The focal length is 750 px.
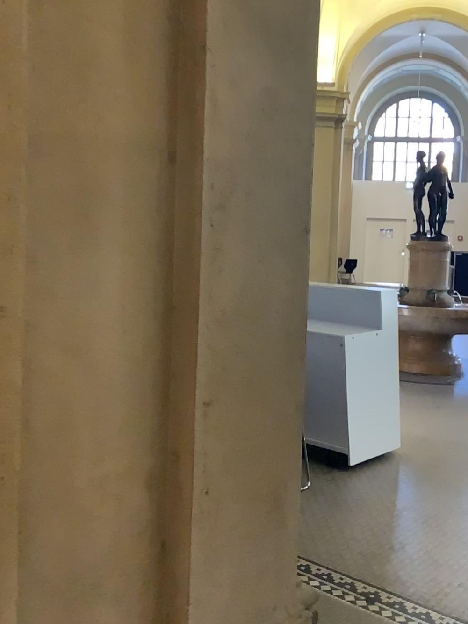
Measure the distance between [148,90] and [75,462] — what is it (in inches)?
40.1

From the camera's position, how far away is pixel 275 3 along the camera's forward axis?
7.36 feet

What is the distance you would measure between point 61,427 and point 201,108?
3.13 feet

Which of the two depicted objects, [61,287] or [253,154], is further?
[253,154]

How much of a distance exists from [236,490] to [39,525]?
2.13ft

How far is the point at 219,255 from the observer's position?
2.20m

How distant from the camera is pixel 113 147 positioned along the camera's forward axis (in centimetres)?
198

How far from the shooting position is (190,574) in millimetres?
2285

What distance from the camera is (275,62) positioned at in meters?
2.28

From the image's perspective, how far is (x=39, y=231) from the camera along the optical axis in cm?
184

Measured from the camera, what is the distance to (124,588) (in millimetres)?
2164

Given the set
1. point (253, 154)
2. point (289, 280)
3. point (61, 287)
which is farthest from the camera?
point (289, 280)

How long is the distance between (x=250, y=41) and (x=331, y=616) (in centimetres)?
224

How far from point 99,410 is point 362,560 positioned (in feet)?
6.72

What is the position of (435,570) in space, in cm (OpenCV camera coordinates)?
(94, 120, 349)

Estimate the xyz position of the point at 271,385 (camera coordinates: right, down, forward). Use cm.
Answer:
(12, 24, 245)

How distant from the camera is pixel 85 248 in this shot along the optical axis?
195 centimetres

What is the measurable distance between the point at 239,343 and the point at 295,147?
655 mm

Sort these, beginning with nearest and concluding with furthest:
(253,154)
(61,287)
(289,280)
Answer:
(61,287) → (253,154) → (289,280)

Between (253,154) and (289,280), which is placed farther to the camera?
(289,280)

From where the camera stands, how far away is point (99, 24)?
190 cm

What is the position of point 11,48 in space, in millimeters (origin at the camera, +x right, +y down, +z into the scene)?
(-480, -569, 1611)
